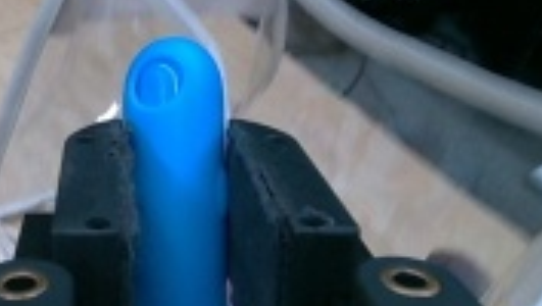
[INFO] the spot at (497,273) depth (from camera): 0.530 metres
[INFO] the spot at (206,206) farther than the spot at (56,298) by: 0.034 metres
[INFO] camera distance difference the spot at (479,215) vs the spot at (182,120): 0.478 metres
[INFO] camera-to-spot at (179,206) distance: 0.095 metres
[INFO] 3D distance between the spot at (479,215) and the spot at (206,206): 0.508 metres
[INFO] real distance the spot at (56,298) to the spot at (179,206): 0.034 metres
[INFO] the spot at (182,120) / the spot at (427,1) distance: 2.194 metres
